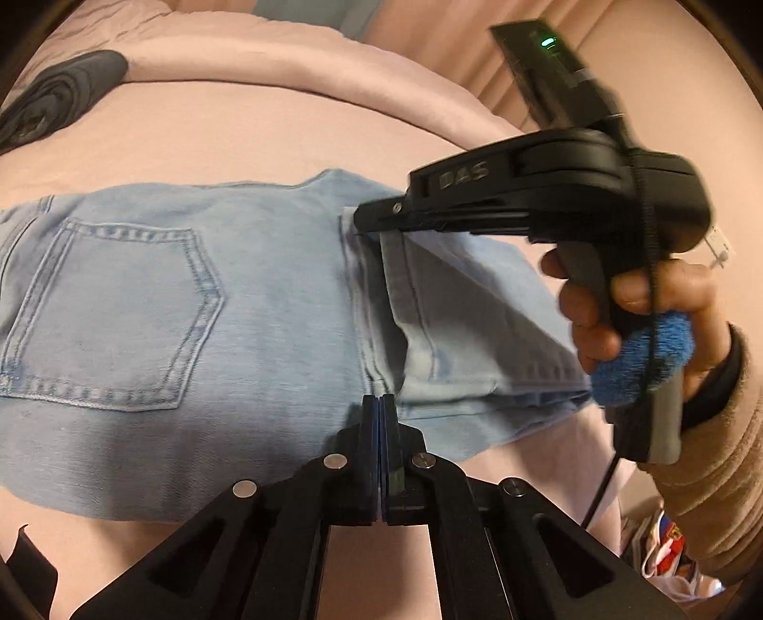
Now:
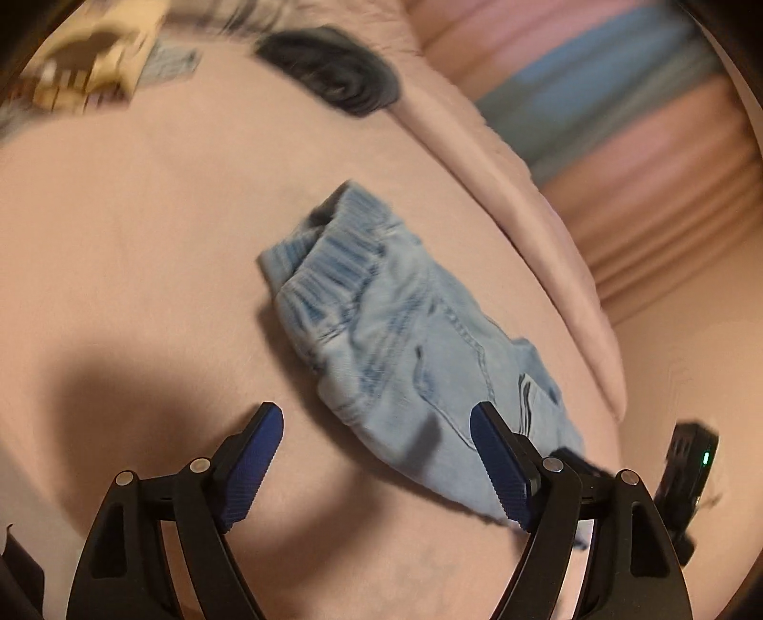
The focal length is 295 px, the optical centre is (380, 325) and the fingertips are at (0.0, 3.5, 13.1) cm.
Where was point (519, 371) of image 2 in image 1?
[323, 212]
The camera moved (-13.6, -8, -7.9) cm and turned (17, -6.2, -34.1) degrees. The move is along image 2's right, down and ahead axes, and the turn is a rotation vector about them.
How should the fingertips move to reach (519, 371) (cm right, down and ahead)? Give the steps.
In image 1: (323, 212)
Lens distortion: too large to triangulate
Depth by eye ≈ 28.6 cm
Right of the camera ≈ 14.8 cm
Down from the camera ≈ 4.9 cm
Offset = (right, down, depth) - fingertips = (14.8, 4.9, 28.6) - (0.0, 3.5, 13.1) = (14.8, 1.4, 15.5) cm
Between the fingers? no
